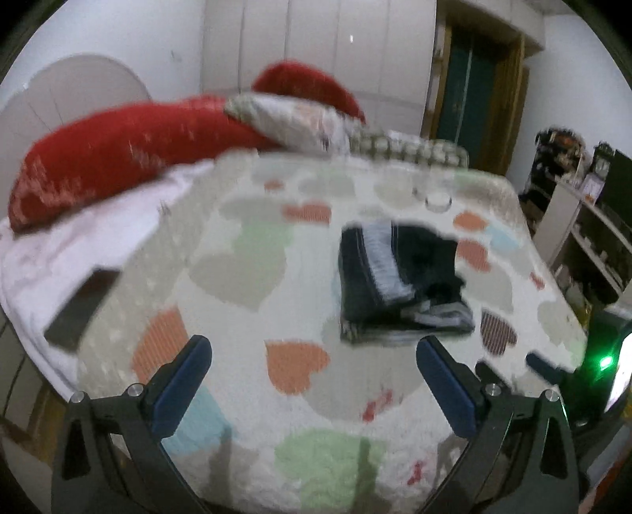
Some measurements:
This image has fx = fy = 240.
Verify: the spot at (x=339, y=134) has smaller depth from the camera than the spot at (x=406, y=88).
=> Yes
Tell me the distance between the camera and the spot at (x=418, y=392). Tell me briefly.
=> 7.5 inches.
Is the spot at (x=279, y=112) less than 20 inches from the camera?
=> No
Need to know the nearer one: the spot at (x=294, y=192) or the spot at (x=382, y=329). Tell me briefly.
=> The spot at (x=382, y=329), it seems.
